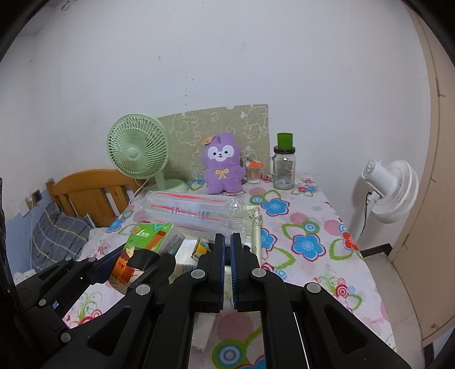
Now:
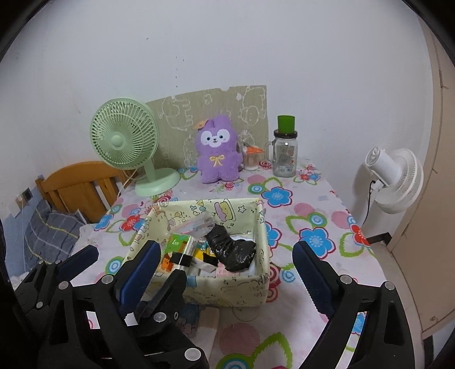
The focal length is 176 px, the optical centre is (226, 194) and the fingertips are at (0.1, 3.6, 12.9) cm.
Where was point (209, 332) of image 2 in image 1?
[208, 319]
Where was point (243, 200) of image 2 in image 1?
[242, 208]
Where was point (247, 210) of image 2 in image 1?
[245, 216]
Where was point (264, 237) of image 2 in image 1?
[257, 239]
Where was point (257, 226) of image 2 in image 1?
[253, 230]
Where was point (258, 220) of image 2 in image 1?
[254, 224]
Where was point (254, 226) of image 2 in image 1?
[252, 231]
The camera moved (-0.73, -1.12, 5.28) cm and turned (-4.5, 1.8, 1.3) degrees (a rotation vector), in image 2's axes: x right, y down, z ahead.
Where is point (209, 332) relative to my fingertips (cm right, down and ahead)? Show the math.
In image 1: (208, 319)
Lens distortion: too large to triangulate
Depth ~ 18.3 cm
Right of the camera ~ -2.2 cm
Down from the camera ~ 18.7 cm
Offset = (right, down, depth) - fingertips = (-2.2, 18.7, 18.3) - (0.1, 3.6, 12.9) = (-2.3, 15.1, 5.4) cm
Would the fingertips close on that exact spot? no
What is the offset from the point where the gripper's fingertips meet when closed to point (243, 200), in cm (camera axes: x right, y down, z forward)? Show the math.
In image 1: (242, 208)
Lens distortion: small
Without the rotation = (242, 208) rotated by (4.5, -1.8, -1.3) degrees = (237, 194)
Shift in x = 237 - 243 = -6 px, too small to triangulate
Depth ~ 29.5 cm
Right of the camera ~ 3.0 cm
Down from the camera ~ 1.0 cm
Offset = (right, down, depth) - fingertips = (3.0, 1.0, 29.5) - (0.1, 3.6, 12.9) = (2.9, -2.6, 16.6) cm
Would the fingertips close on that exact spot? no
